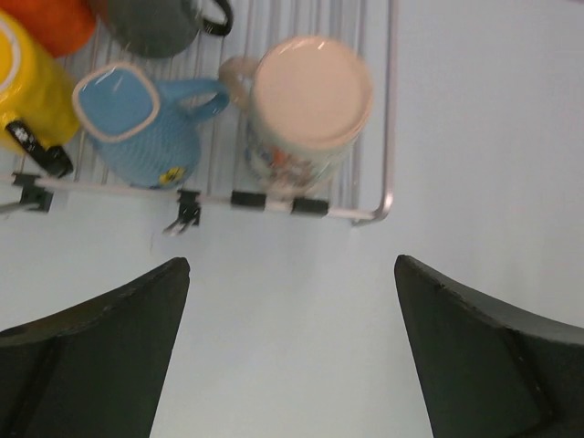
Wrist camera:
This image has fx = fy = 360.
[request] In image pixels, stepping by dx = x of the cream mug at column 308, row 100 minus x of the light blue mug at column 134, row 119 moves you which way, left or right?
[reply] right
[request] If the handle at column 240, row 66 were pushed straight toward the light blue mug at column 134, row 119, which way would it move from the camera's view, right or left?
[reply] left
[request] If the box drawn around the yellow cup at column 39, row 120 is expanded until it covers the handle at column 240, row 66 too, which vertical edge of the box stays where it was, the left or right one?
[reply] left
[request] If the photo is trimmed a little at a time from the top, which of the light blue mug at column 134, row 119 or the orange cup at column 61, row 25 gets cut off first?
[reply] the orange cup
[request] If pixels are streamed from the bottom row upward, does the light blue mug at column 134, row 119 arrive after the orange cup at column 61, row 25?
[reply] no
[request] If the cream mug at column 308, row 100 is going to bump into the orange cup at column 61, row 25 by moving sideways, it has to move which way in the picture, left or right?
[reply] left
